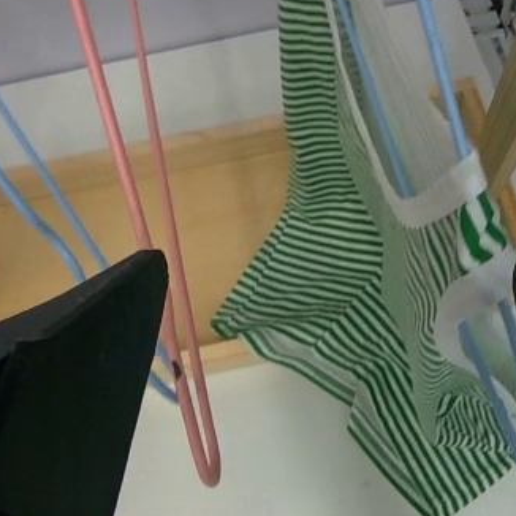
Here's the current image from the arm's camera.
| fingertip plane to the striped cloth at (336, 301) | 0.206 metres |
